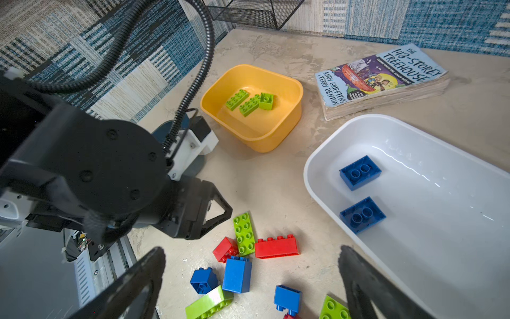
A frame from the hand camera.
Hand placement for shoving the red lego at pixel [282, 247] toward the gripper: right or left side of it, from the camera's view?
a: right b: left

a

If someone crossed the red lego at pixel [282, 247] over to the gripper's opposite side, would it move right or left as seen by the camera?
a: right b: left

b

